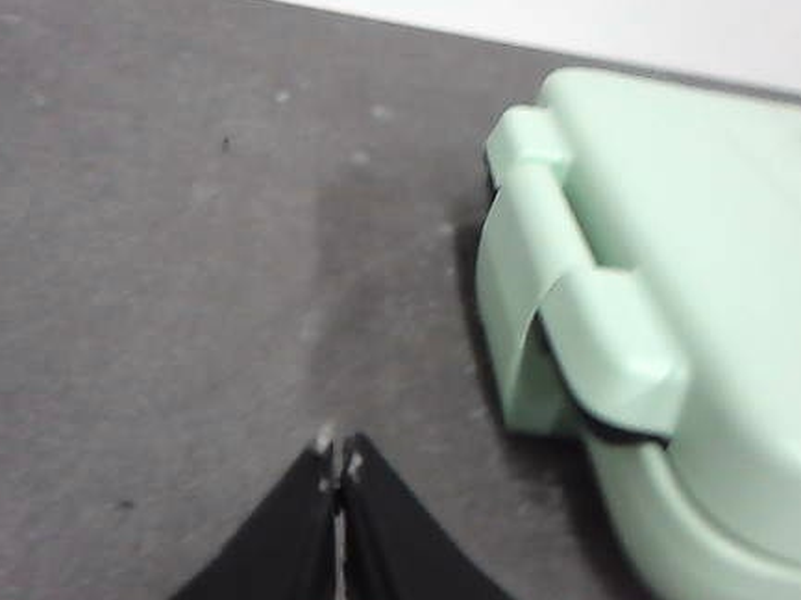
Along where the gripper points, the separation between its tips and the lid at pixel (746, 321) is 4 inches.
The horizontal offset in the image from the tool tip to the lid at pixel (746, 321) is 4 inches right.
